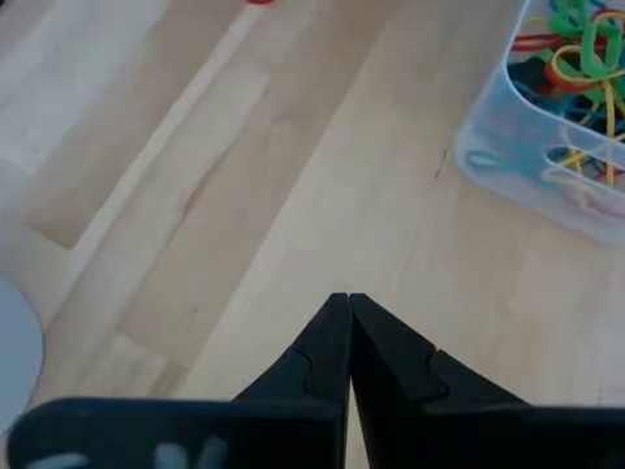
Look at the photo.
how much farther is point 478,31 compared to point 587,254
2 in

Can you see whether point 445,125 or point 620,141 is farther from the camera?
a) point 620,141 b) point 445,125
b

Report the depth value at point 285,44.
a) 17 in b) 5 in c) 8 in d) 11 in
d

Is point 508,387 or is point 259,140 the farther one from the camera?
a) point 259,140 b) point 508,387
a

